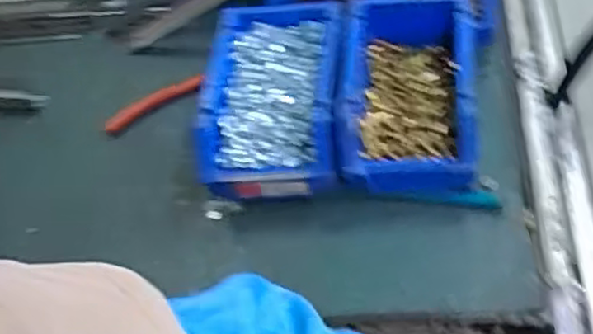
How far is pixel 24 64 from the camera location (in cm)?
72.3

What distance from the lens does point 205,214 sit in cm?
54.6

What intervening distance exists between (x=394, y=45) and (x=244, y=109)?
0.15 m

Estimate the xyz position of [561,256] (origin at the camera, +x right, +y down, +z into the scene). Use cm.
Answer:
(19.5, 6.7, 47.1)

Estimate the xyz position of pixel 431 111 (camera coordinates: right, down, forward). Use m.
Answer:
(0.110, -0.044, 0.525)

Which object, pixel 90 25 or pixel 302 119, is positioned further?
pixel 90 25

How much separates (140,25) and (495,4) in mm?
364

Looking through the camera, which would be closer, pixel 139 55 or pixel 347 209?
pixel 347 209

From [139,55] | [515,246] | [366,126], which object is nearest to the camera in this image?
[515,246]

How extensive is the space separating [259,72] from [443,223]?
199 mm

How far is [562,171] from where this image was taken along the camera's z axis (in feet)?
1.69

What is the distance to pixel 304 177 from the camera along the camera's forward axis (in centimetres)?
50.7

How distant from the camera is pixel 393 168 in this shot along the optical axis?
487 millimetres

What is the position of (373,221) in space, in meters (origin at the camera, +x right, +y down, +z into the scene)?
(0.060, 0.041, 0.504)

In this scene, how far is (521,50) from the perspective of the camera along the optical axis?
60.7 centimetres

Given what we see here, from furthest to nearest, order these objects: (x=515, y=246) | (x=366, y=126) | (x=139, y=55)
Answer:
(x=139, y=55)
(x=366, y=126)
(x=515, y=246)

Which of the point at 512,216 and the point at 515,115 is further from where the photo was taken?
the point at 515,115

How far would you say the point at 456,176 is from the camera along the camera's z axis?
47.4cm

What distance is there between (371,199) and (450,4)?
17.7cm

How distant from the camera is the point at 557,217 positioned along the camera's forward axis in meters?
0.49

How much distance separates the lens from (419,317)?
1.492ft

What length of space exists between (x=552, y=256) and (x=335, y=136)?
0.18m

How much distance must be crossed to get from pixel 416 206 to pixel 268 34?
203 millimetres
